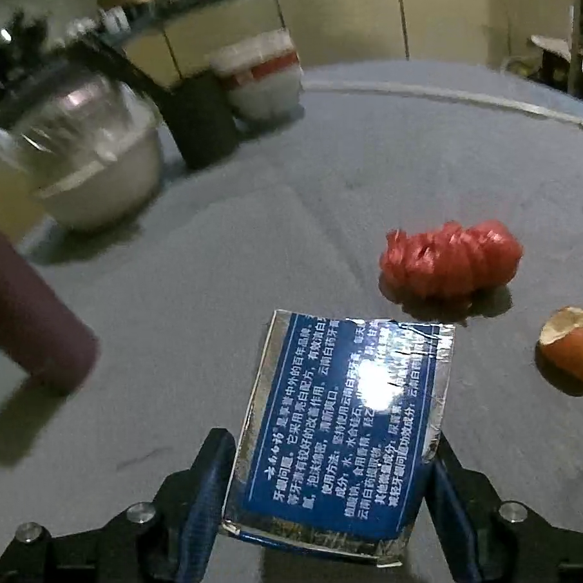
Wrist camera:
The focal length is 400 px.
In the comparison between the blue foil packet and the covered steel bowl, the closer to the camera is the blue foil packet.
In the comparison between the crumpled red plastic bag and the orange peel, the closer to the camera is the orange peel.
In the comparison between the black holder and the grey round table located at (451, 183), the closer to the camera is the grey round table.
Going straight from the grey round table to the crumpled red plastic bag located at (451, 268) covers 141 millimetres.
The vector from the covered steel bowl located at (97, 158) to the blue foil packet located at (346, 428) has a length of 368 millimetres.
